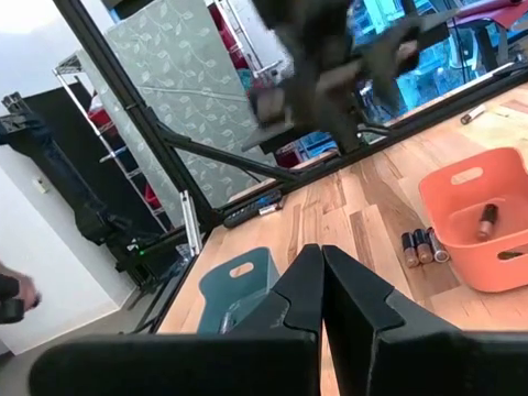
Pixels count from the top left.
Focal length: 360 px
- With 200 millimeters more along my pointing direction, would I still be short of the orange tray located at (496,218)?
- yes
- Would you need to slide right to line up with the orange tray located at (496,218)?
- yes
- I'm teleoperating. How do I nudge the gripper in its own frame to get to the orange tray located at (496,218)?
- right: 204 millimeters, then down: 91 millimeters, then forward: 240 millimeters
